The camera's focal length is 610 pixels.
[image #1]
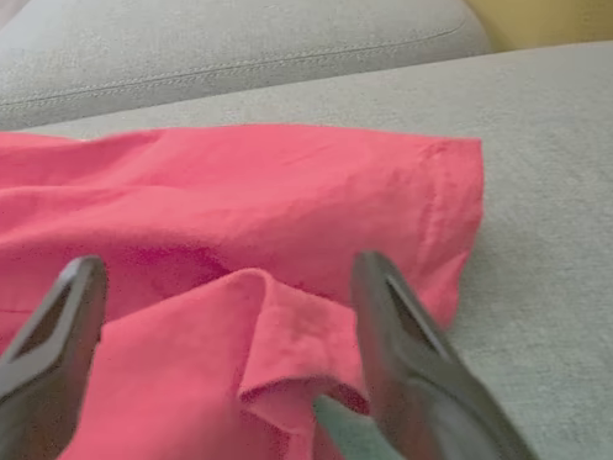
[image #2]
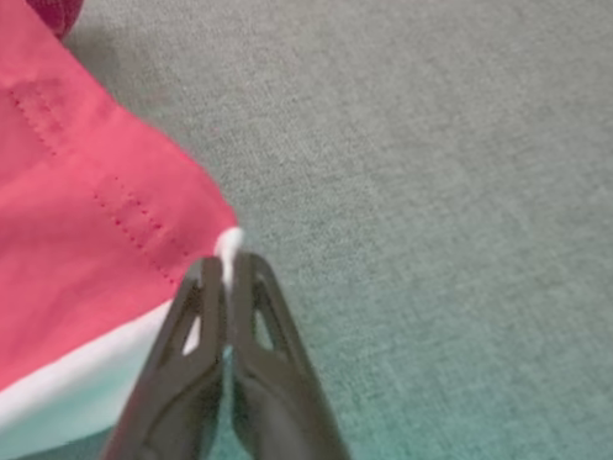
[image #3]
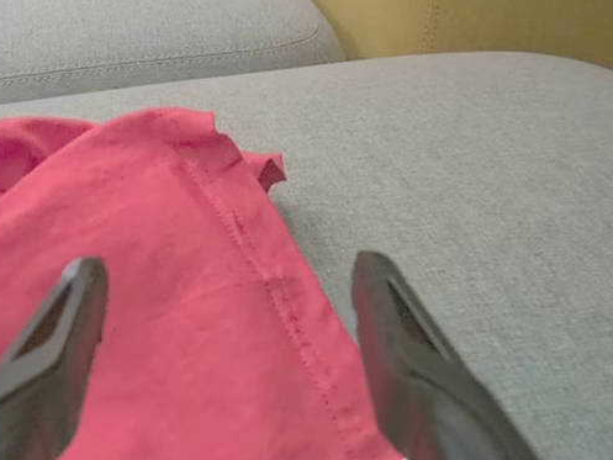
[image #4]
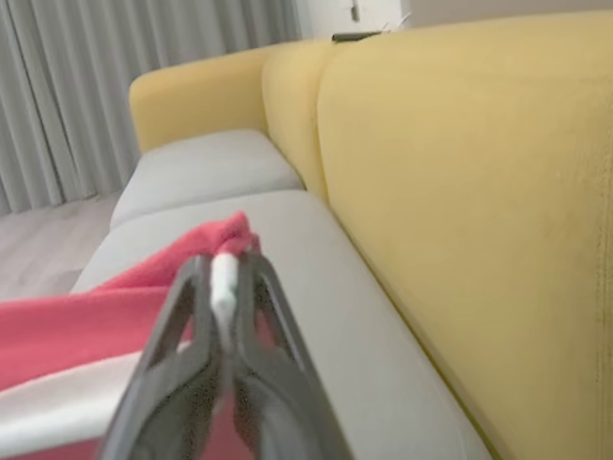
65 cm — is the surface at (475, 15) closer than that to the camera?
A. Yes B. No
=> B. No
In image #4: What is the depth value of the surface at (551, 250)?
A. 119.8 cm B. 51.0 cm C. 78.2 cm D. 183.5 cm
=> B. 51.0 cm
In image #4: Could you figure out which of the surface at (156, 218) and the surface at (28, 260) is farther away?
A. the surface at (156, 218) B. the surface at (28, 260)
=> B. the surface at (28, 260)
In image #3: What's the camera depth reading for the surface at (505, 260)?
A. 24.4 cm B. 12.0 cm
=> A. 24.4 cm
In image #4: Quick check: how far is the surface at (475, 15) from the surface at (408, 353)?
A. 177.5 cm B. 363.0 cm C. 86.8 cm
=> C. 86.8 cm
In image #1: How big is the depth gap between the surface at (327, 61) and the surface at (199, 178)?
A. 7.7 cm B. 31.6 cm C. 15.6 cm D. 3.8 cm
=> B. 31.6 cm
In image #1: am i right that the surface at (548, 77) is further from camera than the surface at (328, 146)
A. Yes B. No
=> A. Yes
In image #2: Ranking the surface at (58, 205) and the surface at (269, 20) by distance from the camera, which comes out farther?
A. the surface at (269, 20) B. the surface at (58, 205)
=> A. the surface at (269, 20)
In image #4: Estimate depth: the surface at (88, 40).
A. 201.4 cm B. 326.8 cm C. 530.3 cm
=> B. 326.8 cm
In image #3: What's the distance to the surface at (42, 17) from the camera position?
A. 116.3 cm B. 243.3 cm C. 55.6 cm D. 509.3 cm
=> C. 55.6 cm
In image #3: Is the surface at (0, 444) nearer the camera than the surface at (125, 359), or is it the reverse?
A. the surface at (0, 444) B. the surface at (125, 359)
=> A. the surface at (0, 444)
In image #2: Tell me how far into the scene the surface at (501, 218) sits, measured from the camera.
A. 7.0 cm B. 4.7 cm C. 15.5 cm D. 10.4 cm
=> C. 15.5 cm
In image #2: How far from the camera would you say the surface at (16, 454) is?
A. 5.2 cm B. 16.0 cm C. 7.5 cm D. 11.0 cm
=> D. 11.0 cm
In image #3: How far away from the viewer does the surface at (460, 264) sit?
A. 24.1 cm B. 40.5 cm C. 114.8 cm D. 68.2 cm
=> A. 24.1 cm
